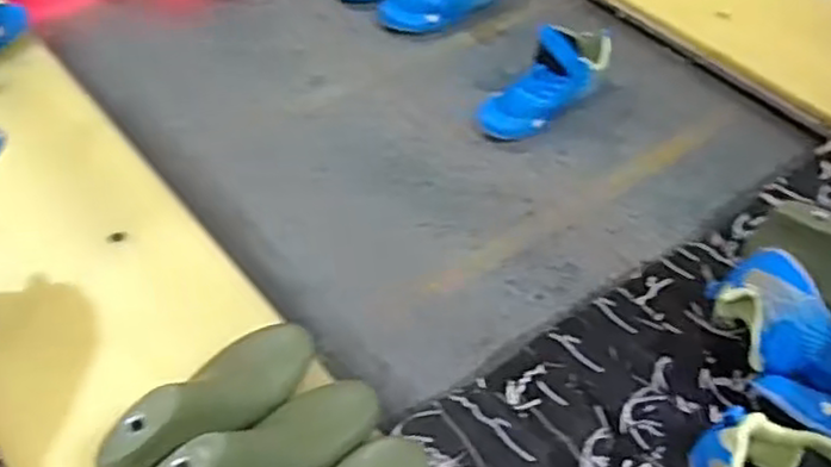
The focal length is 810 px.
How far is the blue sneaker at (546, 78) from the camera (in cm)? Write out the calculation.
Edge pixels: (587, 33), (502, 141)
Real size across the line of sight ≈ 18.0 cm
Size in pixels = √((587 − 502)² + (141 − 33)²) = 137 px
Distance = focal length × real size ÷ size in pixels = 810 × 18.0 ÷ 137 = 106.4 cm
